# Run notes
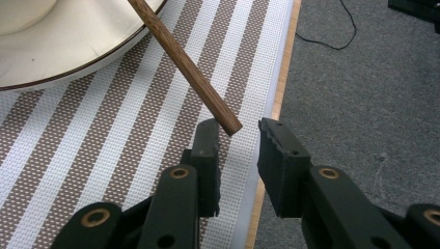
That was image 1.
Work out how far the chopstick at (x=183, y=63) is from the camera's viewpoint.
It's roughly 94 millimetres from the lens.
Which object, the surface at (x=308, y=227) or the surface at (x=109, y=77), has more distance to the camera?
The surface at (x=109, y=77).
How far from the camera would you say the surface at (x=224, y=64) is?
Looks like 146 millimetres.
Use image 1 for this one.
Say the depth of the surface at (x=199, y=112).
It's about 135 millimetres away.
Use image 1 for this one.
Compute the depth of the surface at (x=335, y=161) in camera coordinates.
It's 819 millimetres away.
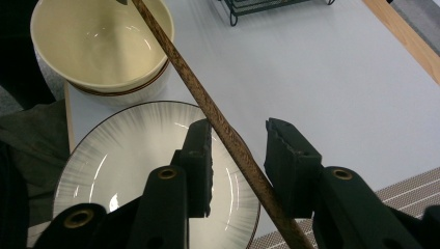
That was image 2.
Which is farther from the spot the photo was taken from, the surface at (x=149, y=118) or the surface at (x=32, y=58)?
I think the surface at (x=32, y=58).
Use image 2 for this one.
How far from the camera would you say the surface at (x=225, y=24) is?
Approximately 354 millimetres.
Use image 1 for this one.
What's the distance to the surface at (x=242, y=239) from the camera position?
Somewhere near 118 millimetres.
